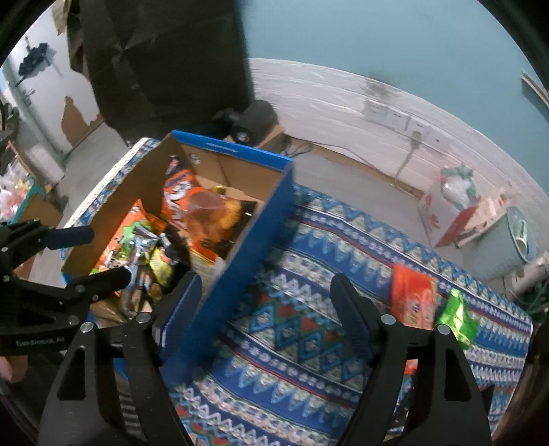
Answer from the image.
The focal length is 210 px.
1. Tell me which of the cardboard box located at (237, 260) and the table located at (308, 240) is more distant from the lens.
The table, it's more distant.
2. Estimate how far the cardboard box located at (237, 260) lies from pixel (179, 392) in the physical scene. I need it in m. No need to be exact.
It's about 0.20m.
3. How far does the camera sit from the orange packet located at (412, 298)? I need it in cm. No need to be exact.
Roughly 21cm from the viewpoint.
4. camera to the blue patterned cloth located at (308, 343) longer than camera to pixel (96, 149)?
No.
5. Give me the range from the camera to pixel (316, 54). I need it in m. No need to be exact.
About 0.54m from the camera.
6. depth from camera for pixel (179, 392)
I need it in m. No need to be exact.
0.19m.
